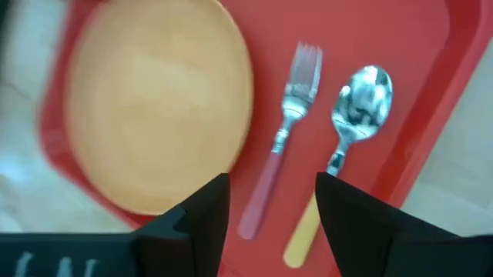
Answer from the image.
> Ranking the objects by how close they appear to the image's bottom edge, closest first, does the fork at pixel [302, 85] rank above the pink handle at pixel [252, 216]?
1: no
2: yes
1
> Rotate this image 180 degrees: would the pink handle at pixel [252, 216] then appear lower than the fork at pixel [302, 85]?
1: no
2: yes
1
